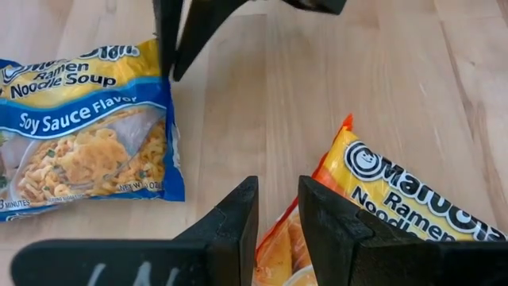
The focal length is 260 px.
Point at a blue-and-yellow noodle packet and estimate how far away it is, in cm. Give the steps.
Position in the image: (89, 130)
Opposite edges: (75, 58), (91, 198)
Size in pixels = sqrt((91 - 75)^2 + (198 - 58)^2) = 141 px
Physical size: about 8.6 cm
Depth = focal length * physical size / size in pixels = 260 * 8.6 / 141 = 15.9 cm
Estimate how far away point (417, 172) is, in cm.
16.6
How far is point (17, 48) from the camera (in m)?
0.234
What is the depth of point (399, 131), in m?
0.176
